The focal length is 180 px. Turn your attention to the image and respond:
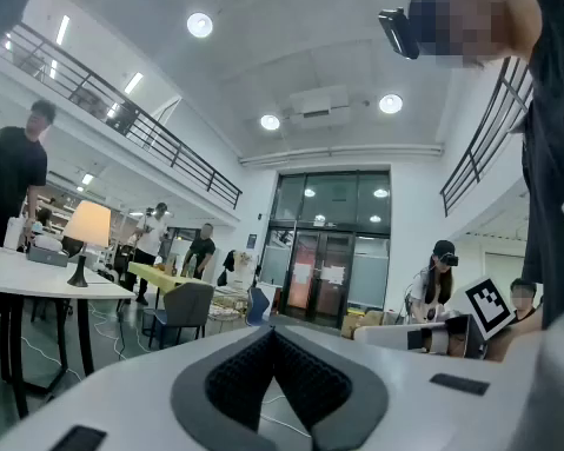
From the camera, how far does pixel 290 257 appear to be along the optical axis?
487.7 centimetres

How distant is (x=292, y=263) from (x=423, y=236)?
3.39 meters

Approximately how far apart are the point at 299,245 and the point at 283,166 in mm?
2606

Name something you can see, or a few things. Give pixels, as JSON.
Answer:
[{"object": "lamp", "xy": [88, 229]}, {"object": "white table", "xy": [40, 284]}]

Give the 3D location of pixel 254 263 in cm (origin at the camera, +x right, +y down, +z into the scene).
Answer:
(-73.6, 102.7, 472.6)

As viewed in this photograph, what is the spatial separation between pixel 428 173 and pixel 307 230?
12.014 feet

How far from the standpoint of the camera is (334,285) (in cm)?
425.8

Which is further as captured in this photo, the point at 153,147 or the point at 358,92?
the point at 358,92

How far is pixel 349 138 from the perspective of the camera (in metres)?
4.84

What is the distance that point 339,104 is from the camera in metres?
3.90

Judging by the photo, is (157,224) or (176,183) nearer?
(157,224)

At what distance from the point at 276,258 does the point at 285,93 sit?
4.57 meters

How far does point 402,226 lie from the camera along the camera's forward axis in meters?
3.94

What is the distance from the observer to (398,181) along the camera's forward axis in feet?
14.05

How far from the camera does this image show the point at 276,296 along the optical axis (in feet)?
14.46

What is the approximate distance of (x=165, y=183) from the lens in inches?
132.49

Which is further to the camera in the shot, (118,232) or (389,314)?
(389,314)

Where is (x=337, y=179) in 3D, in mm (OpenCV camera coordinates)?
(1689, -1413, 5319)
